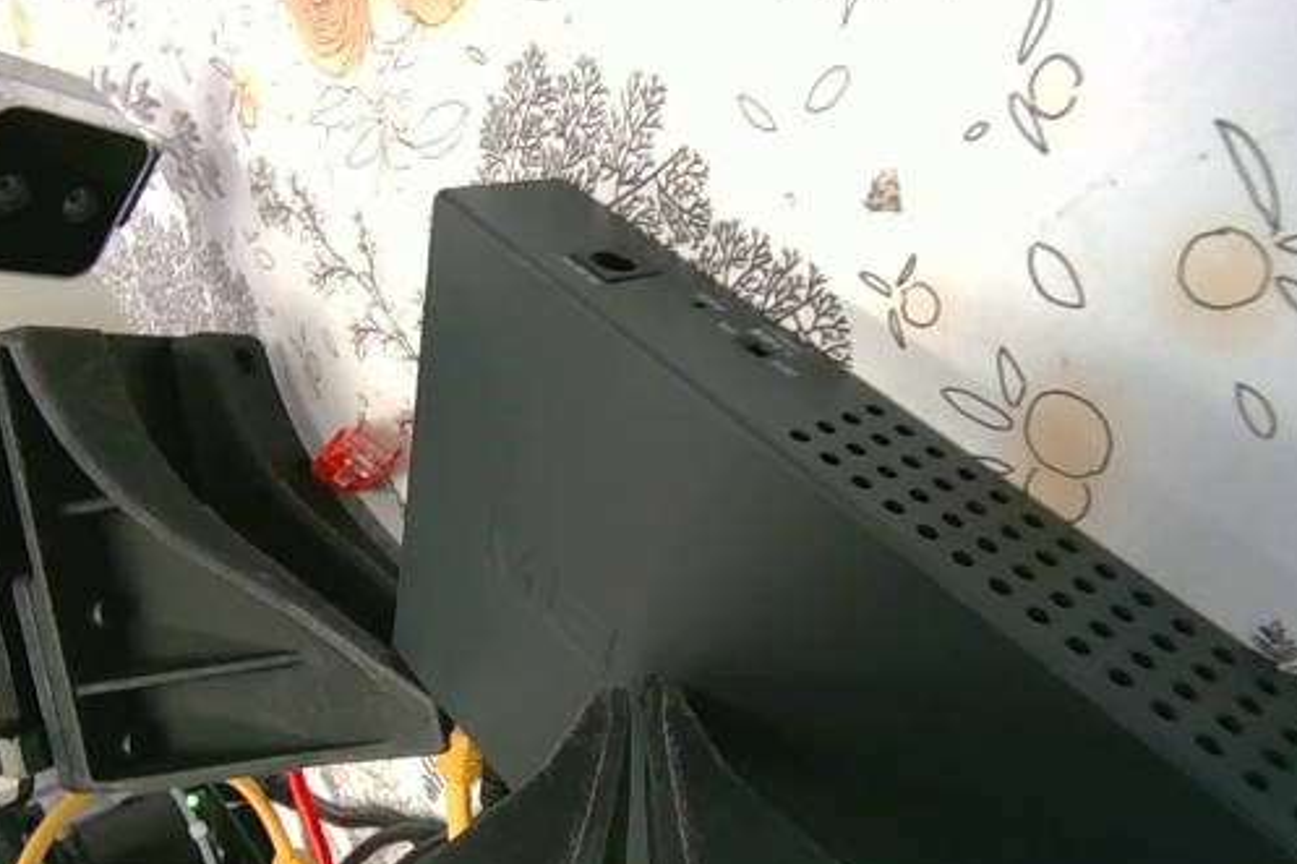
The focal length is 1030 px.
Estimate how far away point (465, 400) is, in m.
0.17
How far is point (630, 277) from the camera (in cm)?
14.5
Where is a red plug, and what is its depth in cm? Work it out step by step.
Location: (353, 460)
Endpoints: (328, 446), (385, 478)
Size in pixels = √((385 - 328)² + (478 - 446)²) = 65 px
Physical size ≈ 1.6 cm
Distance = focal length · physical size / size in pixels = 1030 · 1.6 / 65 = 25.4 cm
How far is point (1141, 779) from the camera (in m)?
0.10
